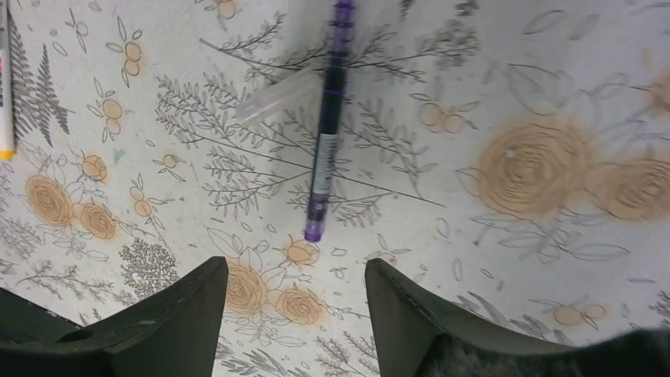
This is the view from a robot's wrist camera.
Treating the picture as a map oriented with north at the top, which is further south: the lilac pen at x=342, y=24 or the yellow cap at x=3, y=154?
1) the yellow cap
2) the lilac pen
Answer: 1)
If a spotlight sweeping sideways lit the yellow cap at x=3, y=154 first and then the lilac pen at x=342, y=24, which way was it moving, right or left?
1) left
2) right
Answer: 2)
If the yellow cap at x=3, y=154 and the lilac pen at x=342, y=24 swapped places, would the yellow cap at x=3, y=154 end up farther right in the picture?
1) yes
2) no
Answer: 1)
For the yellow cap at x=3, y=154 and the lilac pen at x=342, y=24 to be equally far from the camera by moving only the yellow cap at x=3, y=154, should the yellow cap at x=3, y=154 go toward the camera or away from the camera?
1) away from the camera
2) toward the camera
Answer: 2)
